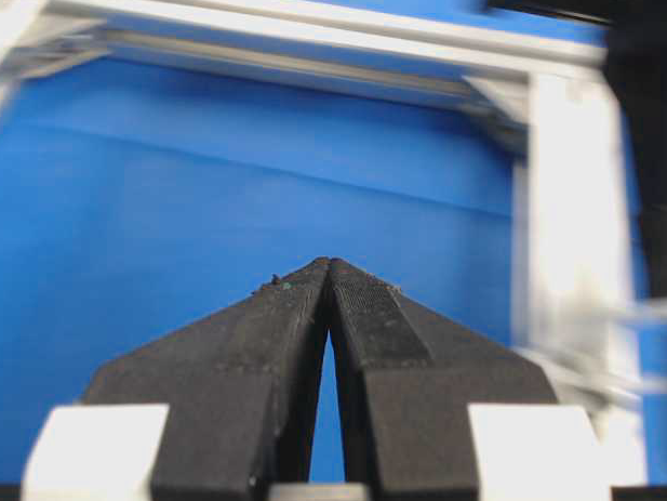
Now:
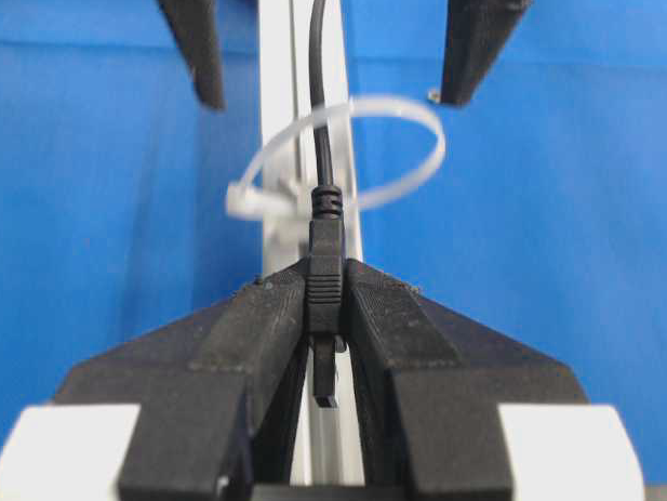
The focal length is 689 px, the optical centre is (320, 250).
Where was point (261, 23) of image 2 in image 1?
[534, 197]
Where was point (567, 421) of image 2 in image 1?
on the gripper
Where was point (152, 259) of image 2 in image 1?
hidden
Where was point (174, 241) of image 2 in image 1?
hidden
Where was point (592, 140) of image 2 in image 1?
out of view
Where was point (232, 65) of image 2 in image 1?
[486, 224]
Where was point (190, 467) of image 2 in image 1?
on the gripper
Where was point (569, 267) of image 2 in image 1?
out of view
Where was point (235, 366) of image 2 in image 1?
on the gripper
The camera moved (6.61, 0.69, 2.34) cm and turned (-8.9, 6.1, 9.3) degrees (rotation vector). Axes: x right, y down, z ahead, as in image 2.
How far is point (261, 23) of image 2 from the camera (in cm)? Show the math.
In image 1: (534, 197)
Lens distortion: small
Without the rotation = (534, 197) rotated by (8.9, -6.1, -9.3) degrees = (441, 62)
Shift in x = 441 - 261 = 180 px
Pixels from centre = 441 - 320 = 121 px
Depth = (focal length * move right - pixels from centre * move ahead) / shift = (689 * 6.61 - 121 * 2.34) / 180 = (4554.29 - 283.14) / 180 = 4271.15 / 180 = 23.7 cm
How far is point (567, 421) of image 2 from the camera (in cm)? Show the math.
In image 1: it moves with the camera, so can't triangulate
Depth ≈ 6.6 cm
